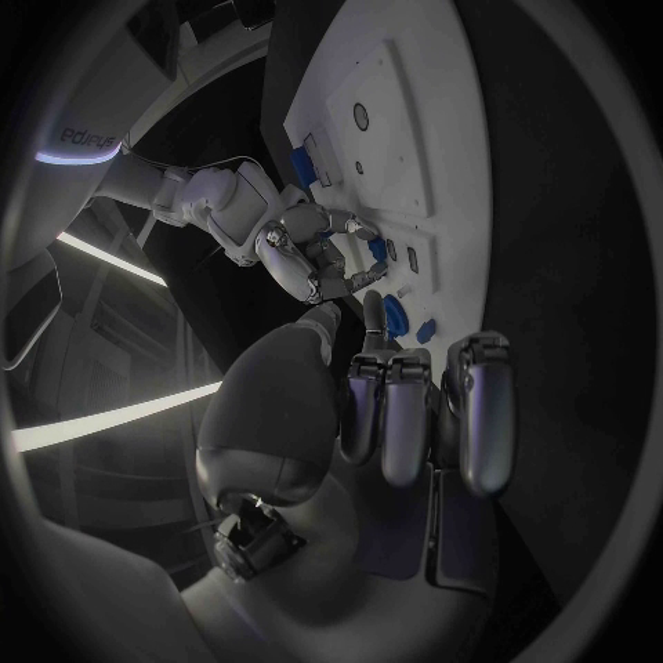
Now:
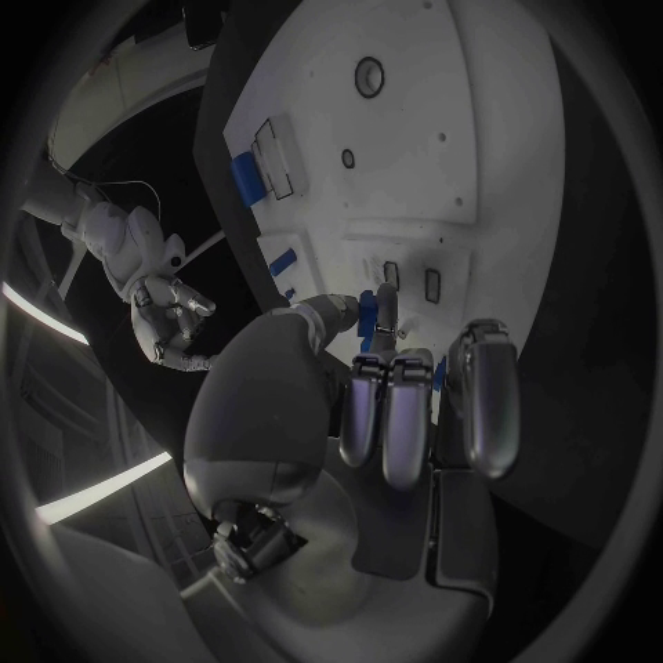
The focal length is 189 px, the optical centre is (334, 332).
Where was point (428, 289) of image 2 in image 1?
[411, 262]
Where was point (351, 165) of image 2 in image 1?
[361, 172]
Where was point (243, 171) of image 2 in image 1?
[301, 160]
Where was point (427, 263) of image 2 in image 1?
[407, 243]
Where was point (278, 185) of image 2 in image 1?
[322, 177]
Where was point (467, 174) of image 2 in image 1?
[417, 184]
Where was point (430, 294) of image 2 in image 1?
[413, 266]
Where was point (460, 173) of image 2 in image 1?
[414, 183]
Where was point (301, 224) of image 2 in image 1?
[341, 204]
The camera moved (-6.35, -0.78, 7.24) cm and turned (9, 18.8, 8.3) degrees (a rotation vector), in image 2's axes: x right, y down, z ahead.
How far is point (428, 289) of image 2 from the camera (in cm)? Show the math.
Match in image 1: (411, 262)
Lens distortion: too large to triangulate
Depth ≈ 13.3 cm
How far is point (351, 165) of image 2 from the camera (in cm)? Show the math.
Match in image 1: (361, 172)
Lens distortion: too large to triangulate
Depth ≈ 12.1 cm
